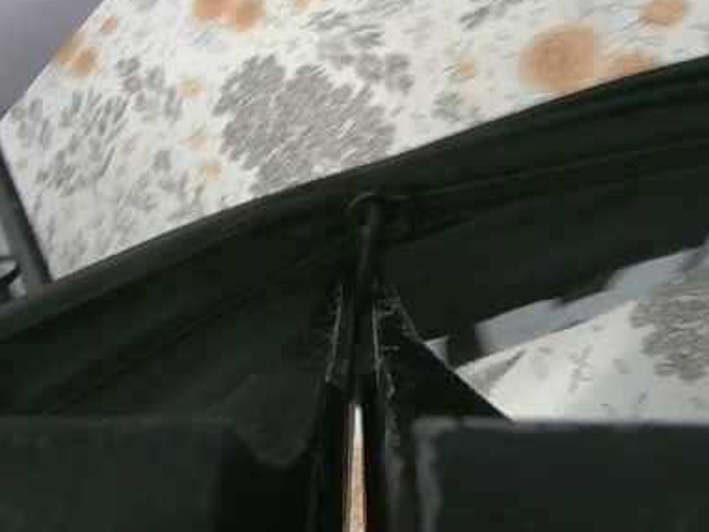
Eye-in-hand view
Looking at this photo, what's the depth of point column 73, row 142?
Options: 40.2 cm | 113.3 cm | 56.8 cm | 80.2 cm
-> 56.8 cm
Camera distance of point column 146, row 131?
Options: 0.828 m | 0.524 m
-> 0.524 m
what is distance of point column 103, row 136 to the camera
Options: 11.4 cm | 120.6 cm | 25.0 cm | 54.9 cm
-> 54.9 cm
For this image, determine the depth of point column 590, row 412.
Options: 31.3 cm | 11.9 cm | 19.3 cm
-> 31.3 cm
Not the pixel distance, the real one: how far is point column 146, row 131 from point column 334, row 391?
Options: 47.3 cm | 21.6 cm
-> 47.3 cm
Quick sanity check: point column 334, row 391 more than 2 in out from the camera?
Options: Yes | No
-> Yes
